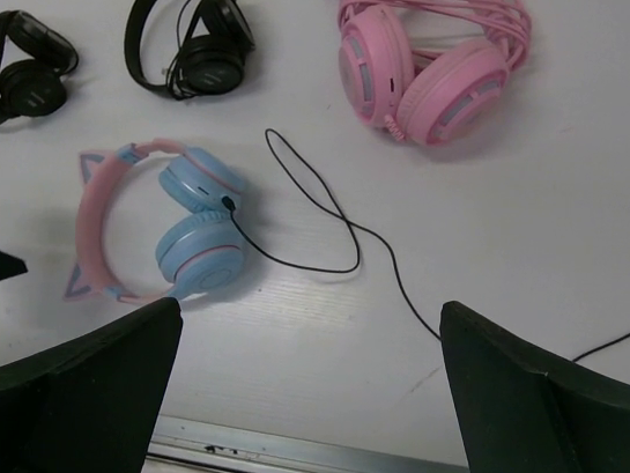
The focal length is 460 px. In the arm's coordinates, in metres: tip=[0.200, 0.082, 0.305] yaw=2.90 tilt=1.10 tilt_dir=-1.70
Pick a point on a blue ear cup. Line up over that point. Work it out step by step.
Blue ear cup: pixel (201, 251)
Where the gripper would land: (391, 337)
Error right in the picture ≈ -0.160 m
Error up in the picture ≈ 0.074 m
Picture right, in the arm's axes = (cos(yaw), sin(yaw)) = (cos(2.90), sin(2.90)) = (-0.971, 0.239)
Picture up, in the arm's axes = (-sin(yaw), cos(yaw)) = (-0.239, -0.971)
Move = error right × picture right + error up × picture up = -0.160 × (-0.971, 0.239) + 0.074 × (-0.239, -0.971) = (0.138, -0.110) m
New position = tip + move = (0.200, 0.082) + (0.138, -0.110) = (0.338, -0.028) m
Distance to move = √(0.138² + (-0.110)²) = 0.176 m
Lined up before moving (within 0.02 m)? 0.176 ≥ 0.02, so no
